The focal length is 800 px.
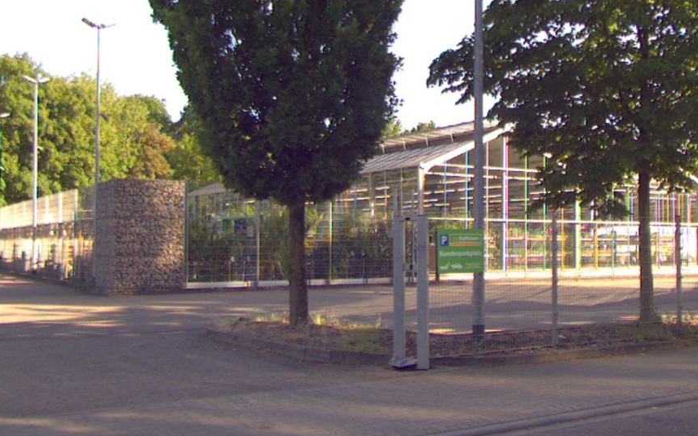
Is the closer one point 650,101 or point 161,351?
point 161,351

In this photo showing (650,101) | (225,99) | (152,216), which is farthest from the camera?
(152,216)

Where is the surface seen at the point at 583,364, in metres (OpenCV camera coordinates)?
(2.58, 1.56, 8.88)

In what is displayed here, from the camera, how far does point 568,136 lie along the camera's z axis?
1201cm

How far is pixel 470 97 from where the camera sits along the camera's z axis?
1059cm

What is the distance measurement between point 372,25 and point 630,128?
3997 millimetres

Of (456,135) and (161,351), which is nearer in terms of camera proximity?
(161,351)

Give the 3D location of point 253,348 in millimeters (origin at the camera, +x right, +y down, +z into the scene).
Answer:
(-1210, 1576, 10071)

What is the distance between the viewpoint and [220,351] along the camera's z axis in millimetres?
9662

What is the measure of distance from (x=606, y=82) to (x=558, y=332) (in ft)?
14.0

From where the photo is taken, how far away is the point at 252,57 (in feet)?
37.7

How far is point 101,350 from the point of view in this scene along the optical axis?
9692 millimetres

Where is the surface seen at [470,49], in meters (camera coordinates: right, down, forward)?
(1.60, -2.13, 10.59)

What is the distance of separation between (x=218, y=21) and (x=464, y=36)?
3.77m

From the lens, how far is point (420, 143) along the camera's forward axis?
31.1m

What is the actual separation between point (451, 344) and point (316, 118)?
3.72 m

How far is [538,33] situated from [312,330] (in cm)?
511

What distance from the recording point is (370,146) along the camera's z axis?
1226 cm

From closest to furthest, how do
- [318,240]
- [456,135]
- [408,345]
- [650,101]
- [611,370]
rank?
[611,370] < [408,345] < [650,101] < [318,240] < [456,135]

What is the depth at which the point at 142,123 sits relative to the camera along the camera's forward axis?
61.4 metres

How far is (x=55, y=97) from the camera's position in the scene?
55878 mm

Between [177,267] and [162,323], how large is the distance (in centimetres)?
926

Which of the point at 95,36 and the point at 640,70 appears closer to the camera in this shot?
the point at 640,70
